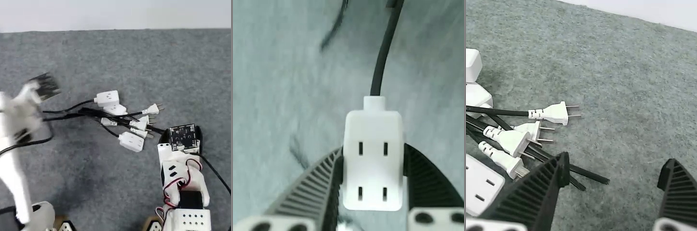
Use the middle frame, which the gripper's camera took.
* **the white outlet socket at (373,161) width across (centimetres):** 3.3
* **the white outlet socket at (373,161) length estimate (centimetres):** 6.2
